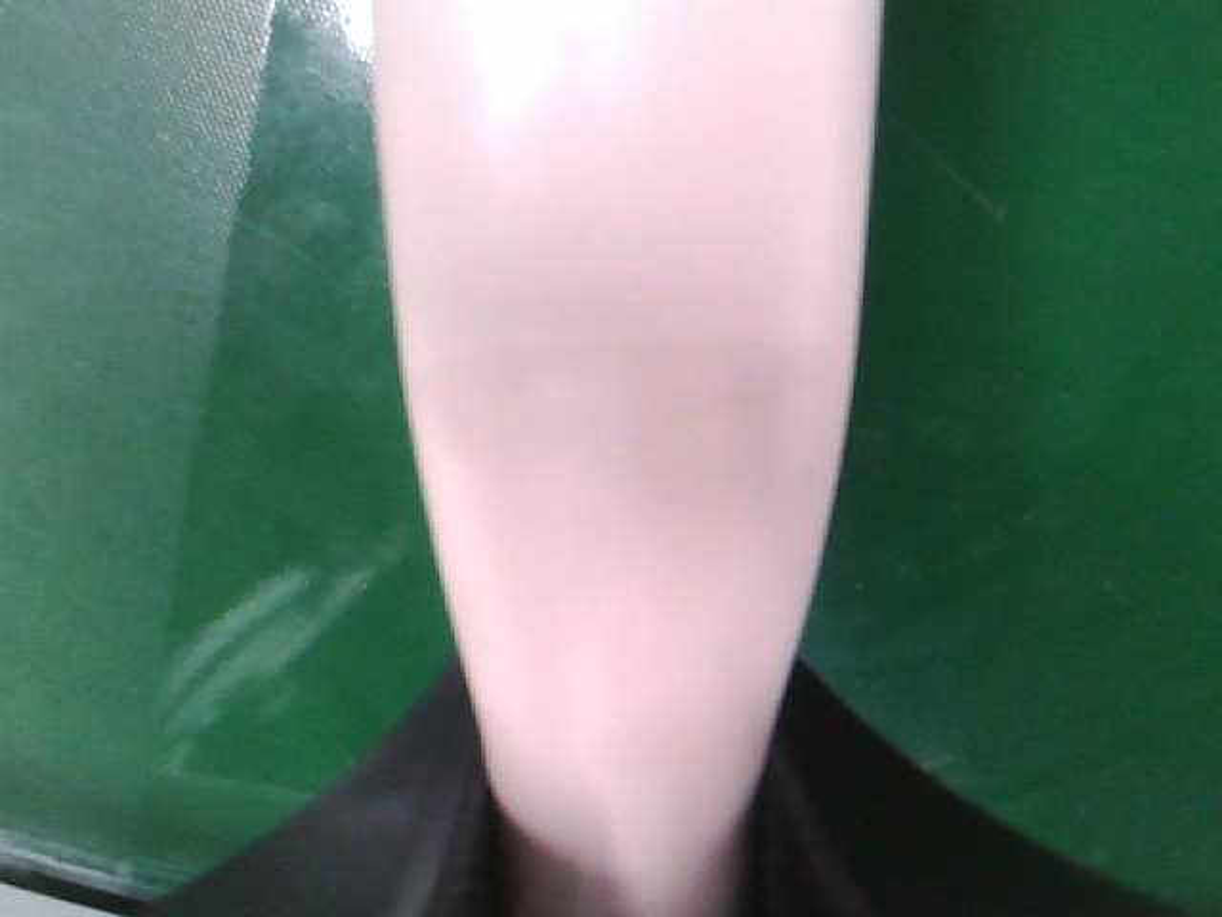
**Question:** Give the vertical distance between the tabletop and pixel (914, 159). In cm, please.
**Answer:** 0.0 centimetres.

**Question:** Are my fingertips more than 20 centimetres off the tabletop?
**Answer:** No.

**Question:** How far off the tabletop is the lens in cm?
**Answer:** 18.6 centimetres.

